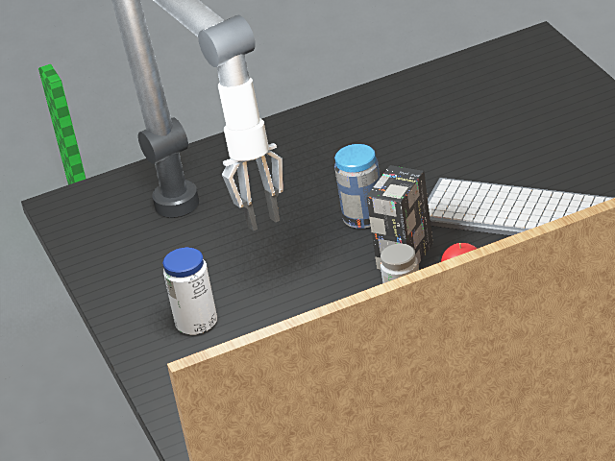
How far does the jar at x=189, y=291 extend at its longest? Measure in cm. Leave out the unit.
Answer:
15
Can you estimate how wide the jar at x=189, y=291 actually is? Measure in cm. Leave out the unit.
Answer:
7
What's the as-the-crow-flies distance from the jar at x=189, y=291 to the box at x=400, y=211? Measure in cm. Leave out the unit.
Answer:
38
